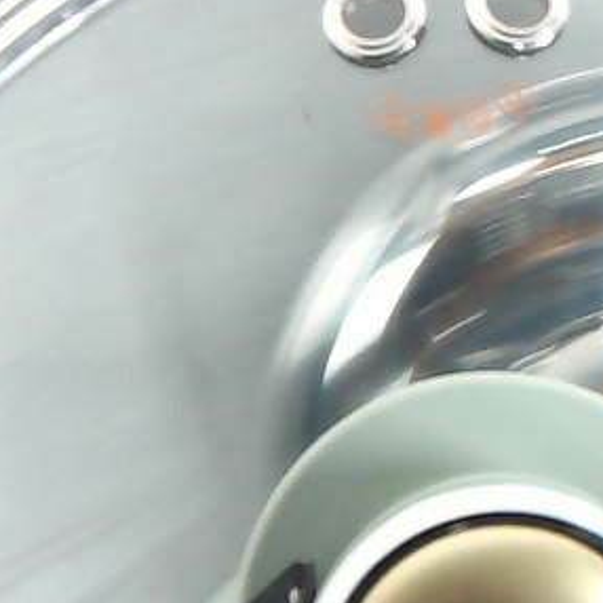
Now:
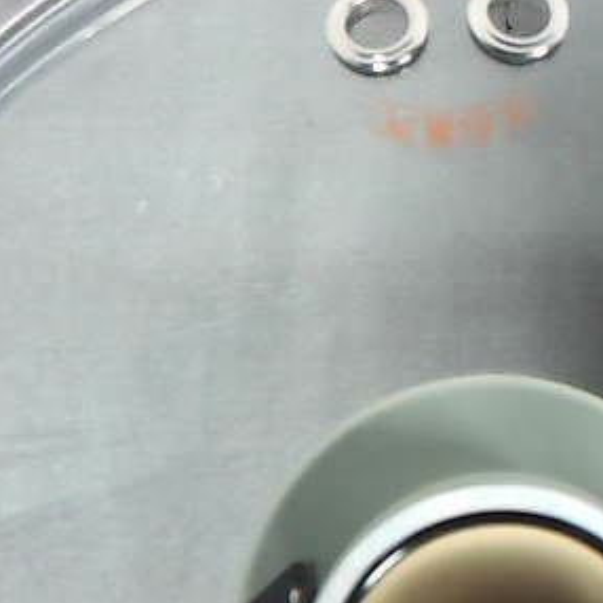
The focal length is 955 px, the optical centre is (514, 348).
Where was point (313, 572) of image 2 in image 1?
on the gripper
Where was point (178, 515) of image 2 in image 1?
out of view
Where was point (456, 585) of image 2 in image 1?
moved
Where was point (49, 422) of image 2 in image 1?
out of view
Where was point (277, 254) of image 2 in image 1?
out of view
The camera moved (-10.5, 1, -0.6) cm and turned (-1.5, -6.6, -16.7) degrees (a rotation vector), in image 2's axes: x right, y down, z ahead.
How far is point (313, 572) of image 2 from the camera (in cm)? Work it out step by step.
In image 1: it moves with the camera, so can't triangulate
Depth ≈ 11.9 cm
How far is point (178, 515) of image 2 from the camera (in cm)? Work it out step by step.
In image 1: out of view, so can't triangulate
Depth ≈ 42.2 cm
